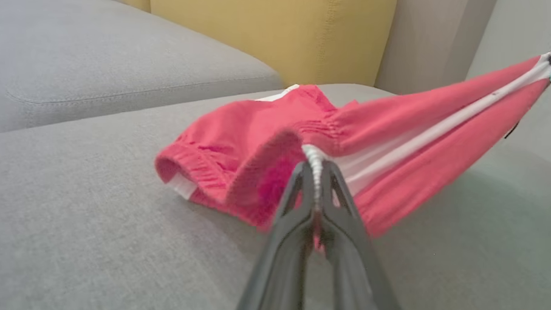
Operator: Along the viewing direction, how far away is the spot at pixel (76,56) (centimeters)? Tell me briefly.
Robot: The distance between the lens and the spot at pixel (76,56) is 56.8 cm.
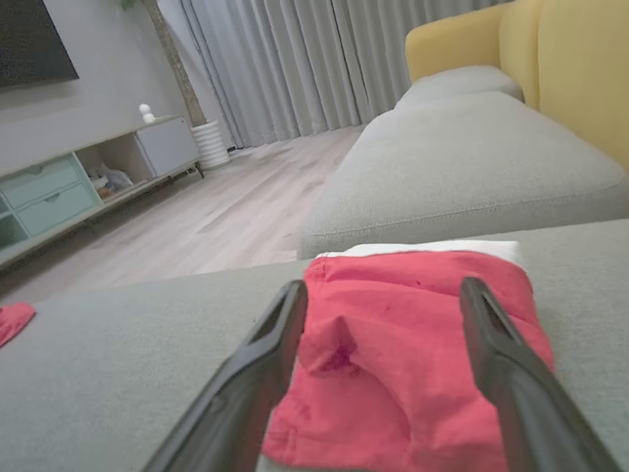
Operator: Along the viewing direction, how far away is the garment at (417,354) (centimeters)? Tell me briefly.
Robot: The distance between the lens and the garment at (417,354) is 18.0 cm.
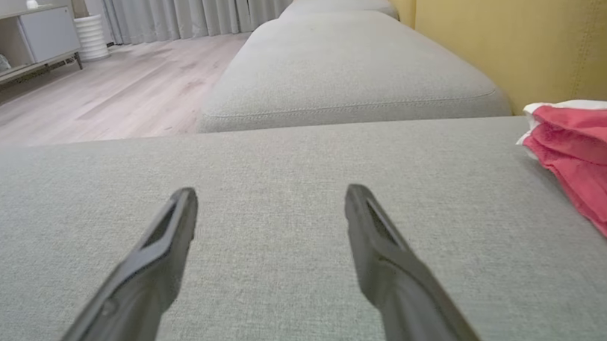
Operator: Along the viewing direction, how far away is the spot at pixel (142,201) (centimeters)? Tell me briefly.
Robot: The distance between the lens and the spot at pixel (142,201) is 30.8 cm.
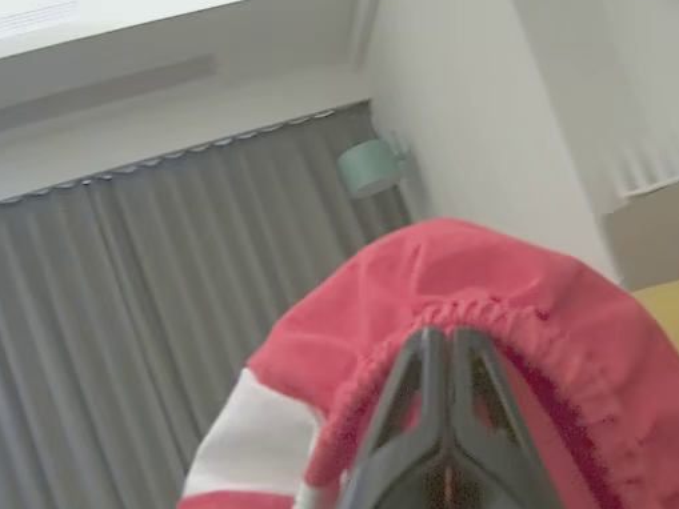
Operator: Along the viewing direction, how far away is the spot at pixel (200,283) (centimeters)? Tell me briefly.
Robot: The distance between the lens and the spot at pixel (200,283) is 358.1 cm.
